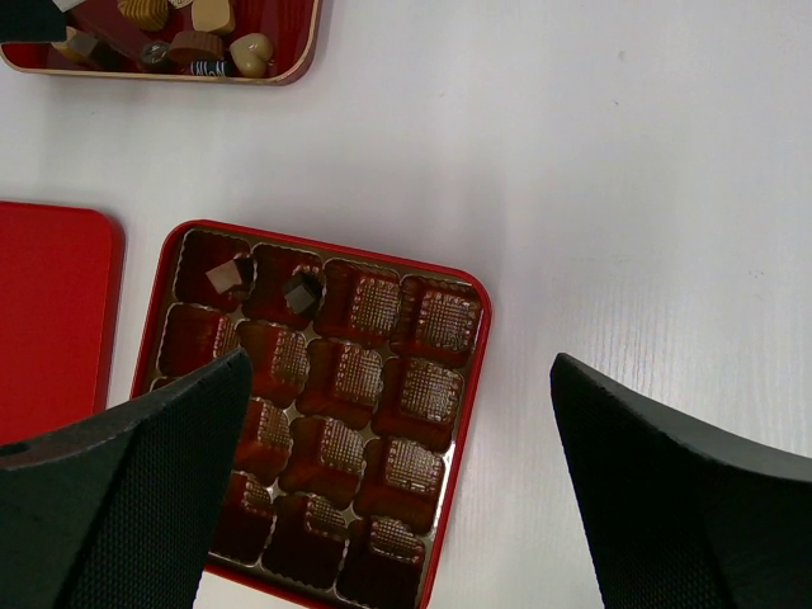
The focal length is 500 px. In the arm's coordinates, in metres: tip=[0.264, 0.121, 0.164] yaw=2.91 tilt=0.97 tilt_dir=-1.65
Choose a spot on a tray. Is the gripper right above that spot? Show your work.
Tray: pixel (336, 508)
Where the gripper would land: (455, 354)
Gap right in the picture ≈ -0.056 m
Gap up in the picture ≈ -0.078 m
Picture right, in the arm's axes = (cos(yaw), sin(yaw)) = (cos(2.91), sin(2.91)) = (-0.973, 0.230)
Picture up, in the arm's axes = (-sin(yaw), cos(yaw)) = (-0.230, -0.973)
Move = gap right × picture right + gap up × picture up = -0.056 × (-0.973, 0.230) + (-0.078) × (-0.230, -0.973) = (0.072, 0.063) m
New position = tip + move = (0.264, 0.121) + (0.072, 0.063) = (0.336, 0.184) m
Distance to move = √(0.072² + 0.063²) = 0.096 m
Lined up (within 0.02 m)? 0.096 ≥ 0.02, so no
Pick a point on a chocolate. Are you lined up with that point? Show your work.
Chocolate: pixel (221, 69)
Where the gripper would land: (455, 354)
Gap right in the picture ≈ -0.150 m
Gap up in the picture ≈ 0.183 m
Picture right, in the arm's axes = (cos(yaw), sin(yaw)) = (cos(2.91), sin(2.91)) = (-0.973, 0.230)
Picture up, in the arm's axes = (-sin(yaw), cos(yaw)) = (-0.230, -0.973)
Move = gap right × picture right + gap up × picture up = -0.150 × (-0.973, 0.230) + 0.183 × (-0.230, -0.973) = (0.104, -0.213) m
New position = tip + move = (0.264, 0.121) + (0.104, -0.213) = (0.368, -0.092) m
Distance to move = √(0.104² + (-0.213)²) = 0.237 m
Lined up (within 0.02 m)? 0.237 ≥ 0.02, so no
